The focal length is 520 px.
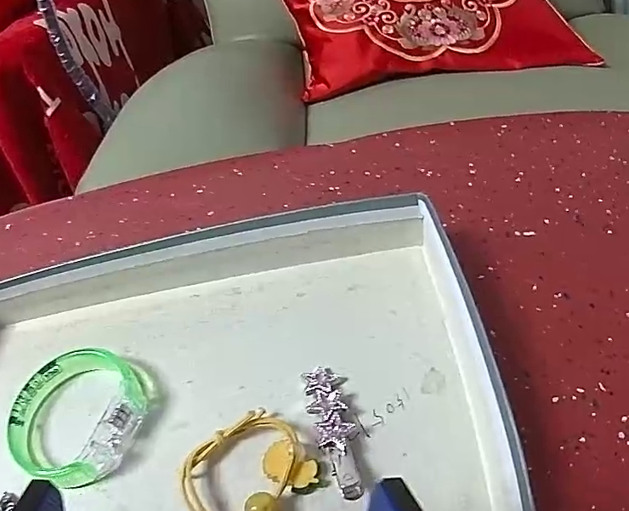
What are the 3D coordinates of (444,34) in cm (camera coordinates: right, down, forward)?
(17.7, -28.9, 62.6)

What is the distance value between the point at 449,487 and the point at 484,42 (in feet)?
1.96

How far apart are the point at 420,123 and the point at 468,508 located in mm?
456

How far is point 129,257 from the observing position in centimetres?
27.5

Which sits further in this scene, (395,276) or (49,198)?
(49,198)

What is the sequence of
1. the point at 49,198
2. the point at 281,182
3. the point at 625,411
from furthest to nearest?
the point at 49,198
the point at 281,182
the point at 625,411

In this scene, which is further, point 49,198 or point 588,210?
point 49,198

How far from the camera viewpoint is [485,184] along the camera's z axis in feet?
1.06

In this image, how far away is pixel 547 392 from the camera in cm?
21.6

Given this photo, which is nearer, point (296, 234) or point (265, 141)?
point (296, 234)

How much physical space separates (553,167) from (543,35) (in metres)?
0.41

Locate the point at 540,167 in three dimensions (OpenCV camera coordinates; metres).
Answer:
(0.154, -0.064, 0.330)

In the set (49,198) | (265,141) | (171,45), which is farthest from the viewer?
(171,45)

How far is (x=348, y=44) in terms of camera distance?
0.64 metres

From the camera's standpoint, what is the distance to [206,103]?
0.61 metres

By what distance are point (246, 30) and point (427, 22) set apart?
1.314ft

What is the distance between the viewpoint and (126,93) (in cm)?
93.1

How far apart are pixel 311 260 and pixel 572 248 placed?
0.497 feet

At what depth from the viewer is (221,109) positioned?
601mm

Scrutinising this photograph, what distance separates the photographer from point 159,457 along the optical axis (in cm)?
21.2

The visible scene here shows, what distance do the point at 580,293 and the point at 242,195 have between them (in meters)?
0.22

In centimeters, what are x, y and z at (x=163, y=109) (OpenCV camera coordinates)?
(-17.7, -18.5, 61.0)

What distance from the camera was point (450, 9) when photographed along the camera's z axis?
2.070 ft
